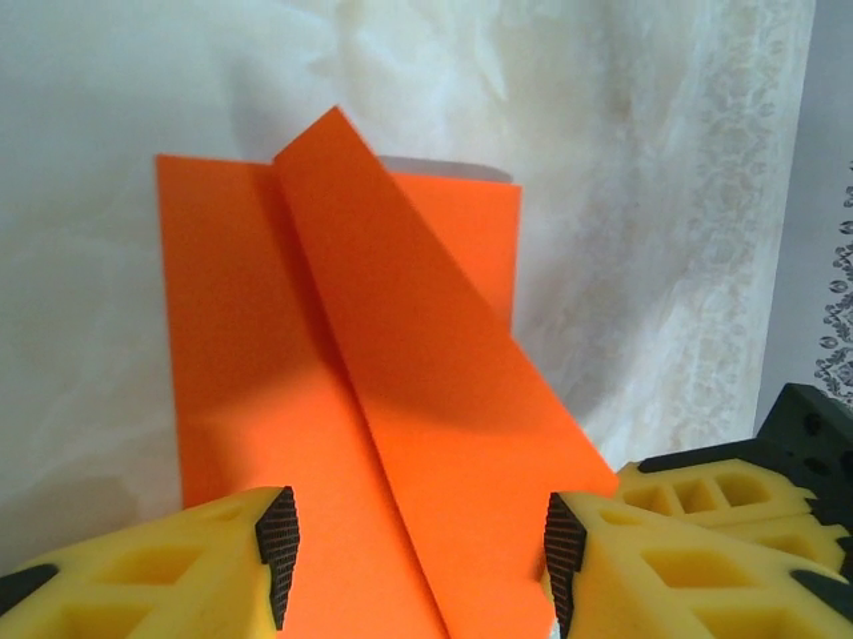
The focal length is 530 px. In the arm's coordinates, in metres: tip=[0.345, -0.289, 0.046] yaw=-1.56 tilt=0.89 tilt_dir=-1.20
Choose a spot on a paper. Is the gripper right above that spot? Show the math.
Paper: pixel (360, 400)
Where the gripper would land: (317, 466)
Offset right in the picture ≈ 0.008 m
Offset up in the picture ≈ 0.014 m
Picture right, in the arm's axes = (cos(yaw), sin(yaw)) = (cos(-1.56), sin(-1.56)) = (0.011, -1.000)
Picture up, in the arm's axes = (-sin(yaw), cos(yaw)) = (1.000, 0.011)
Move = offset right × picture right + offset up × picture up = 0.008 × (0.011, -1.000) + 0.014 × (1.000, 0.011) = (0.014, -0.008) m
Target = tip + move = (0.345, -0.289) + (0.014, -0.008) = (0.359, -0.297) m
Distance to move = √(0.014² + (-0.008)²) = 0.016 m
Lined up (within 0.02 m)? 0.016 < 0.02, so yes
